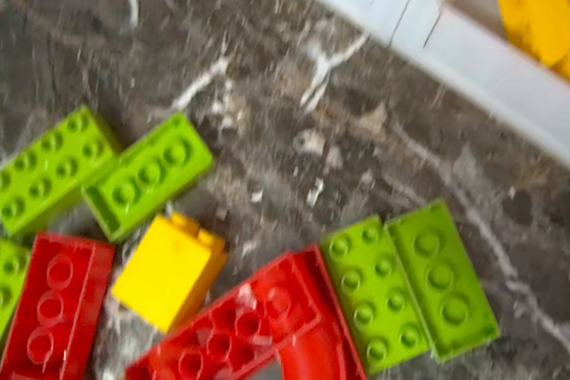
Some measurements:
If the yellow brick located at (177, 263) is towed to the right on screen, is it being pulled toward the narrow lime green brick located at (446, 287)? yes
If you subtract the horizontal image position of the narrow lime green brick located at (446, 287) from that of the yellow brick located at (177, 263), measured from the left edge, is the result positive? no
